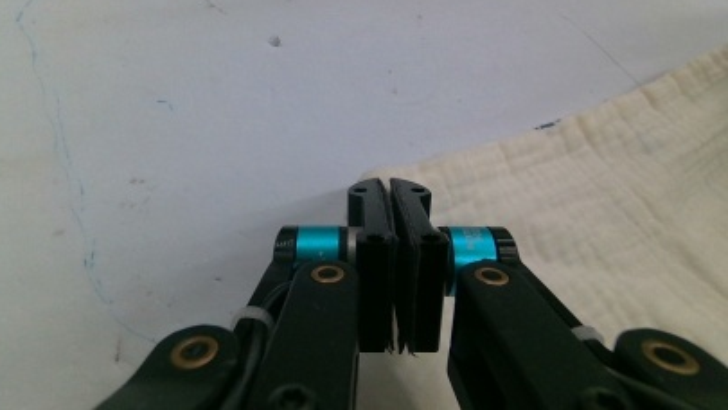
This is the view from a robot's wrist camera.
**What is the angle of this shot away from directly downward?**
32 degrees

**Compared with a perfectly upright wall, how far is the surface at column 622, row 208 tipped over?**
90 degrees

